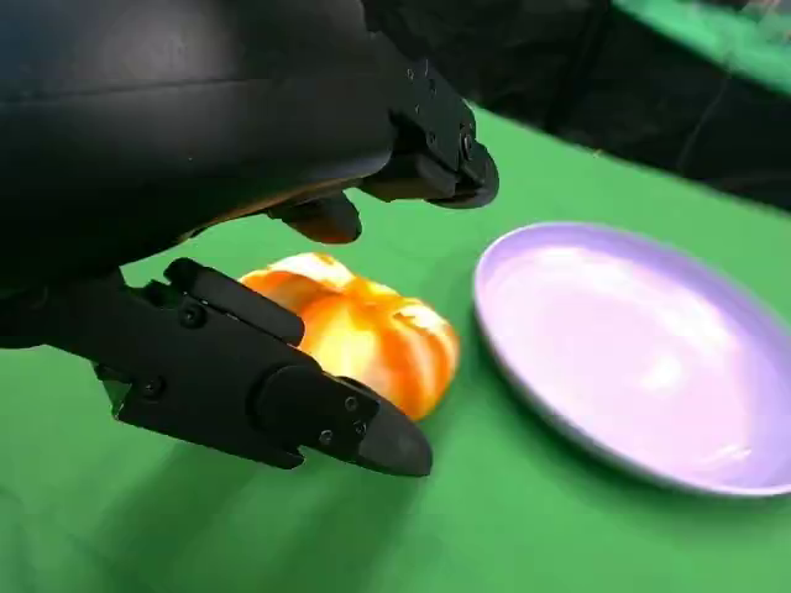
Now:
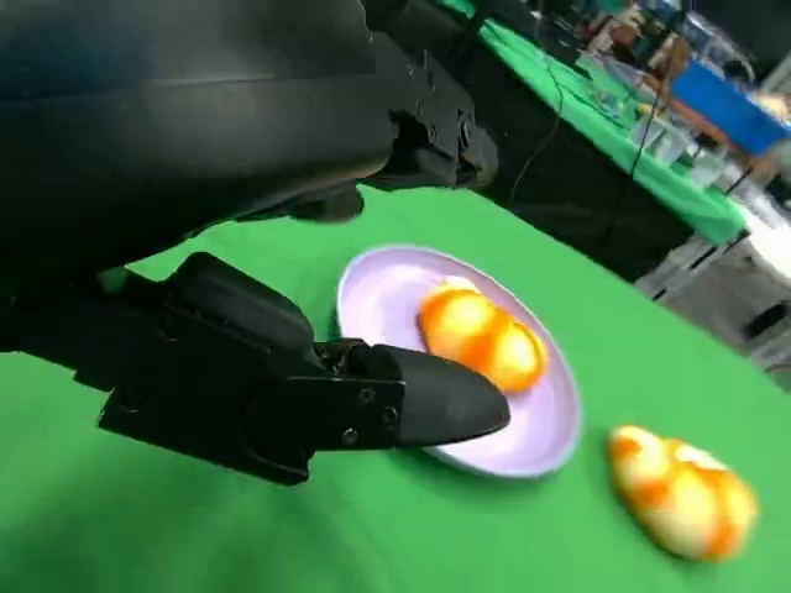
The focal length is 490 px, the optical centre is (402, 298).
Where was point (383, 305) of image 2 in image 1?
[528, 290]
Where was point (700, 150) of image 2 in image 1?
out of view
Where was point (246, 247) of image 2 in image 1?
[371, 244]
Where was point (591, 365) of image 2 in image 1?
out of view
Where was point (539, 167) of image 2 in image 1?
[710, 136]
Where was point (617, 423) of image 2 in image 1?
out of view
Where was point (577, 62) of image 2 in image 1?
[744, 9]
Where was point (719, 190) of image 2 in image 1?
out of view
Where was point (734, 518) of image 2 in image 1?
out of view
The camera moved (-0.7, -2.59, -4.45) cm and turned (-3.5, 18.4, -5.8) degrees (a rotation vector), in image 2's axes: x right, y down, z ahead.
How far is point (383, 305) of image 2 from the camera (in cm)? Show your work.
Same point in image 1: (528, 290)
Lens distortion: small
Corrected for the turn = (528, 290) rotated by (3.5, -18.4, 5.8) degrees = (370, 265)
Parallax in y = 265 - 305 = -40 px
Pixels from centre = 265 - 298 = -33 px
Depth = (focal length × move down - pixels from centre × move ahead) / parallax = (490 × (-2.59) - (-33) × (-4.45)) / (-40) = (-1269.1 - 146.85) / (-40) = -1415.95 / (-40) = 35.4 cm
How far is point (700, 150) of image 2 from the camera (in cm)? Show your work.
Same point in image 1: out of view, so can't triangulate
Depth ≈ 101.3 cm
